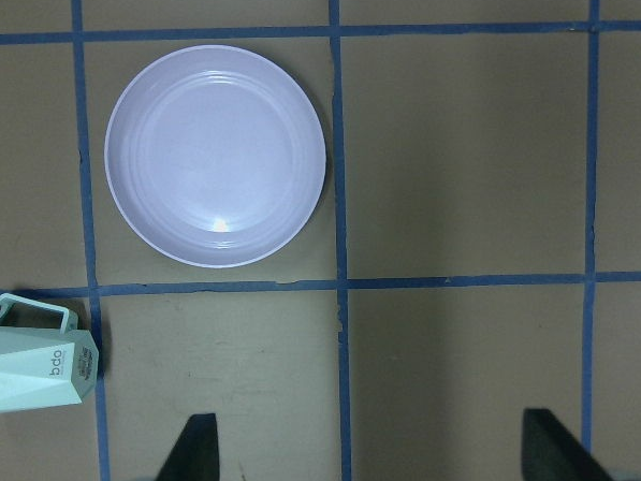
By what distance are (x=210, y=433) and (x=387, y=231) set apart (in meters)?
0.364

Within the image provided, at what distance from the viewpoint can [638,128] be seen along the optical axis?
18.72 inches

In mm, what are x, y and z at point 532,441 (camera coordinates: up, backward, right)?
(-56, -138, 59)

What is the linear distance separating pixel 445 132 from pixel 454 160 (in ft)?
0.093

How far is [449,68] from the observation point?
474 millimetres

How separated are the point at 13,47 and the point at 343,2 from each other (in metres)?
0.316

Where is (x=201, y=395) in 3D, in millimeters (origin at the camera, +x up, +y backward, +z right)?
(-155, -498, -119)

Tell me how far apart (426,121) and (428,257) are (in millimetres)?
131

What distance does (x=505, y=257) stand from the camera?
0.486 meters

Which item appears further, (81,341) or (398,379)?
(398,379)

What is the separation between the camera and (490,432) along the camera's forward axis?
19.59 inches

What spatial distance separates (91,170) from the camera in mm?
484

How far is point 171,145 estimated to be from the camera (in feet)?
1.560

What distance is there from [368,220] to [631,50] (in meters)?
0.299

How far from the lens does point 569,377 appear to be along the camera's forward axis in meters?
0.493

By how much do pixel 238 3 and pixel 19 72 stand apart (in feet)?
0.719

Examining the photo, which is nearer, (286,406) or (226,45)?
(226,45)

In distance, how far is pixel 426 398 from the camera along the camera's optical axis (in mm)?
496

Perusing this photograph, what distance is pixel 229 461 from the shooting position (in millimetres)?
503

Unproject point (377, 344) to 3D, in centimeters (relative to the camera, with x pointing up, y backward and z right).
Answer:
(-10.3, -49.2, 5.6)
